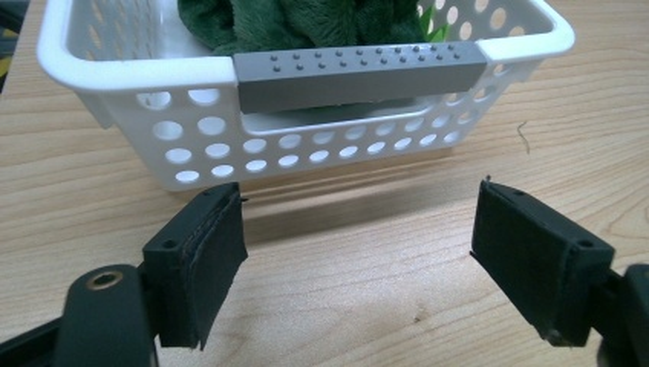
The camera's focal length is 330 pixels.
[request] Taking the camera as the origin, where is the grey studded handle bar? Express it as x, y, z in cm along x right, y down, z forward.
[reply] [1.0, -3.2, 9.5]
